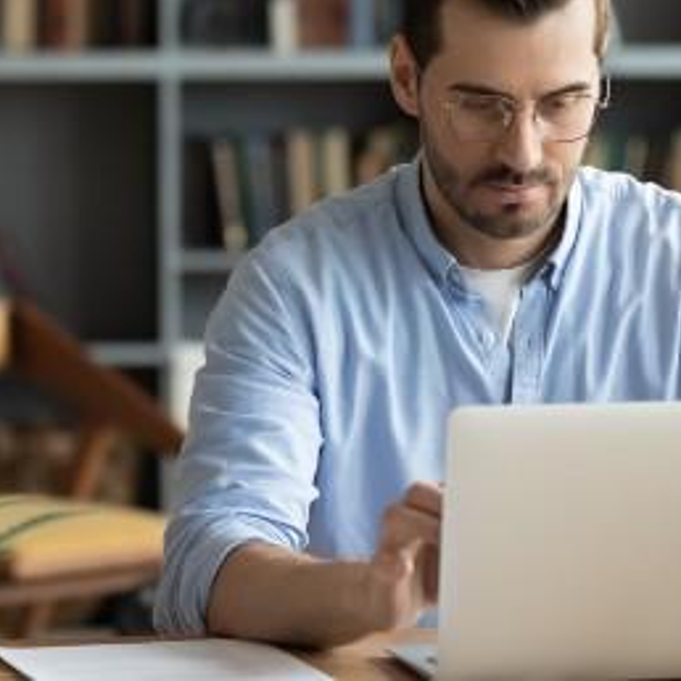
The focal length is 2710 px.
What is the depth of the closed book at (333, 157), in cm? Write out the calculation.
Opposite edges: (334, 126), (336, 195)
Actual size ≈ 13.8 cm
Apparent size = √((336 − 334)² + (195 − 126)²) = 69 px
Distance = focal length × actual size / apparent size = 2710 × 13.8 / 69 = 542.0 cm
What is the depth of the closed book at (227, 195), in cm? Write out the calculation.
Opposite edges: (221, 137), (236, 253)
Actual size ≈ 23.5 cm
Apparent size = √((236 − 221)² + (253 − 137)²) = 117 px
Distance = focal length × actual size / apparent size = 2710 × 23.5 / 117 = 544.3 cm
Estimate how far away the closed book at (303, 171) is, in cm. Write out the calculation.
Opposite edges: (299, 128), (302, 211)
Actual size ≈ 16.7 cm
Apparent size = √((302 − 299)² + (211 − 128)²) = 83 px
Distance = focal length × actual size / apparent size = 2710 × 16.7 / 83 = 545.3 cm
